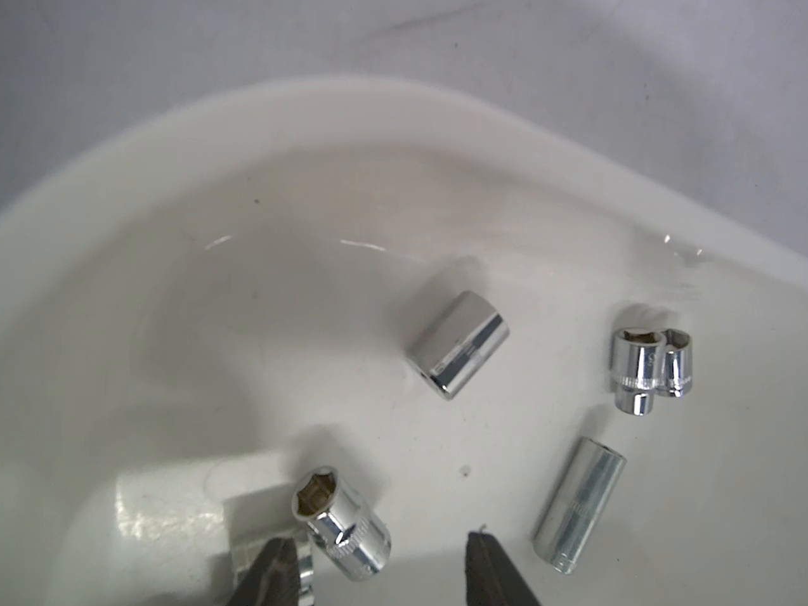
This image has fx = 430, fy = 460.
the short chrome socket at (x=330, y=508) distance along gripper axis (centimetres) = 2
